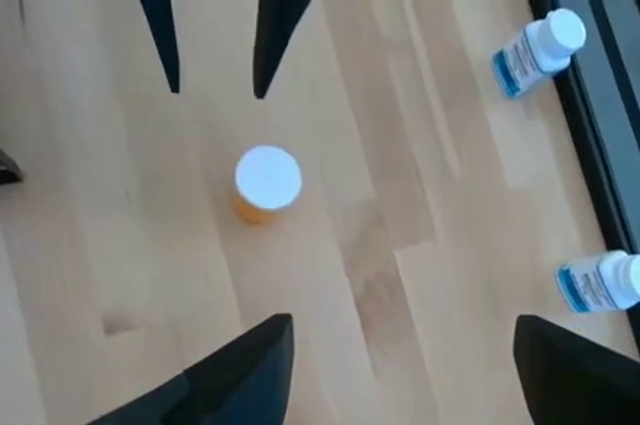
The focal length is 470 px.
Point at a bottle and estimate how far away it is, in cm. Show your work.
Pixel: (268, 184)
Edge pixels: (235, 185), (301, 185)
Span in pixels = 301 - 235 = 66 px
Physical span ≈ 4.5 cm
Depth = focal length · physical span / span in pixels = 470 · 4.5 / 66 = 32.0 cm
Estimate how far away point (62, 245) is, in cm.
33.1
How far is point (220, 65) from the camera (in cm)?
39.0
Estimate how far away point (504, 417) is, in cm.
42.9
